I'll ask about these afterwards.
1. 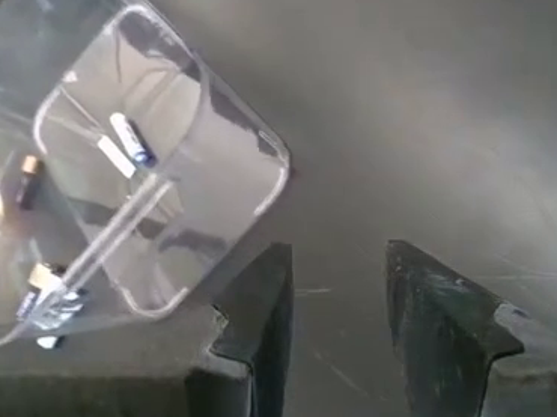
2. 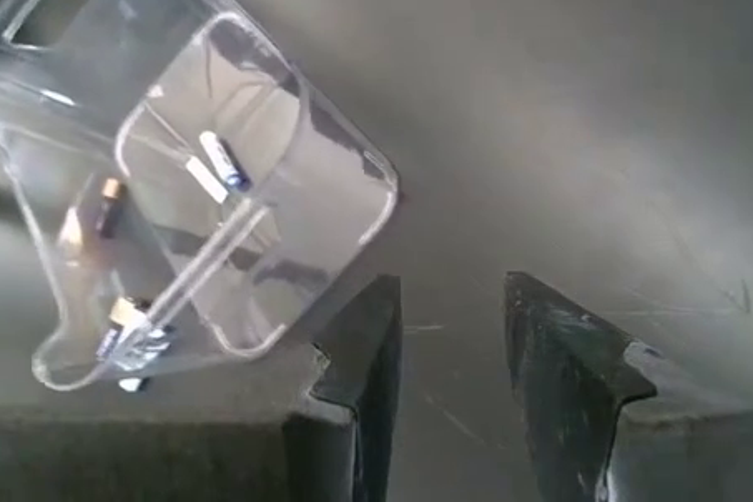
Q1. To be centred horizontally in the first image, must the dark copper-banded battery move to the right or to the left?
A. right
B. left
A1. A.

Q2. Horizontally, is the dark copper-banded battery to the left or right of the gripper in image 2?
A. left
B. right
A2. A.

